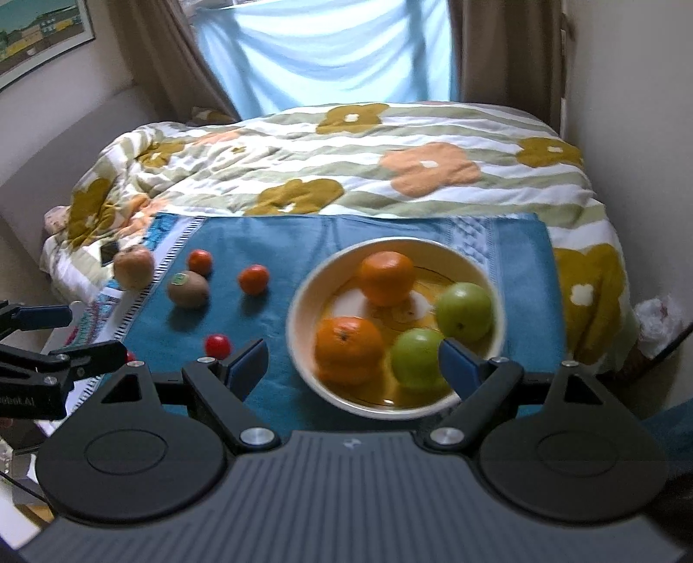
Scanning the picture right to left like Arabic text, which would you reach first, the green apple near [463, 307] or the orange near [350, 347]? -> the green apple
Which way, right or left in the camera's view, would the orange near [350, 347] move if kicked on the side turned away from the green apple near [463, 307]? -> right
